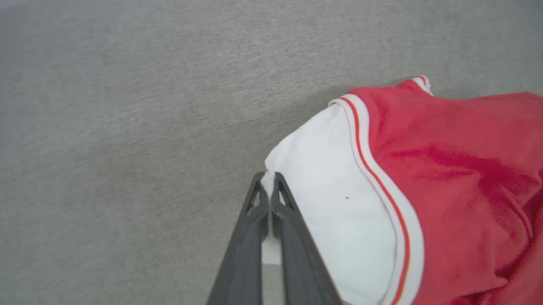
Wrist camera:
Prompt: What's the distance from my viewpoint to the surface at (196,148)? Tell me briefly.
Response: It's about 17.1 cm away.

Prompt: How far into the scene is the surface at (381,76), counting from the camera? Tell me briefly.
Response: 18.2 cm or so.

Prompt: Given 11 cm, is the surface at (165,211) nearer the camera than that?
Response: no

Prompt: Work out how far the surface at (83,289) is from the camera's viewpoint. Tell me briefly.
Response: Close to 16.0 cm.

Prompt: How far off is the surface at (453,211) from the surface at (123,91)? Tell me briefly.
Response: Around 28.6 cm.

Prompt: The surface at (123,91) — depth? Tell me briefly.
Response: It's roughly 17.4 cm from the lens.

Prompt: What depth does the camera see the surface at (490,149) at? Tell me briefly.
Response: The surface at (490,149) sits about 15.1 cm away.

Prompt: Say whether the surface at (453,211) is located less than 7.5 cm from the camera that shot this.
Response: no

